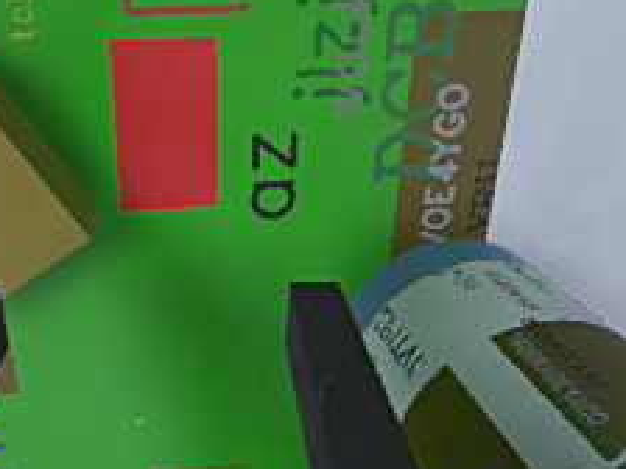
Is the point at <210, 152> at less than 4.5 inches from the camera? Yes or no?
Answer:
no
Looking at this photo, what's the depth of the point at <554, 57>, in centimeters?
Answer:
19.0 centimeters
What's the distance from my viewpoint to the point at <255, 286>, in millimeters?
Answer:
192 millimeters
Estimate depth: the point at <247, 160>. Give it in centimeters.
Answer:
17.6 centimeters
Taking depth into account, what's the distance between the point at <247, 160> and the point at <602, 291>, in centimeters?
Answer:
12.5 centimeters
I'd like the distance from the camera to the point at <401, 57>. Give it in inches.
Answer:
7.0 inches
